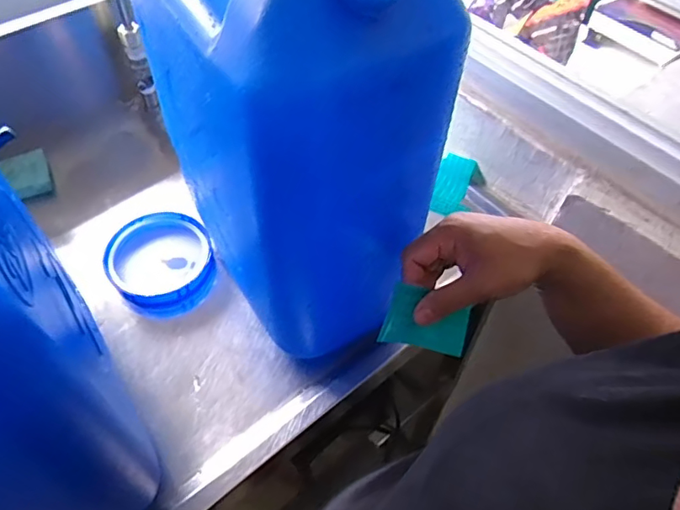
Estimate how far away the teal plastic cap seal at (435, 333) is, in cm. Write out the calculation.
Endpoints: (387, 311), (466, 331)
Real size: about 6.5 cm
Size in the image = sqrt((466 - 387)^2 + (331 - 311)^2) = 81 px
Focal length: about 540 px
Distance from the camera = focal length * real size / size in the image = 540 * 6.5 / 81 = 43.3 cm
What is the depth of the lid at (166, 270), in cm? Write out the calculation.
Endpoints: (102, 263), (216, 263)
Real size: about 14.0 cm
Size in the image = 216 - 102 = 114 px
Distance from the camera = focal length * real size / size in the image = 540 * 14.0 / 114 = 66.3 cm
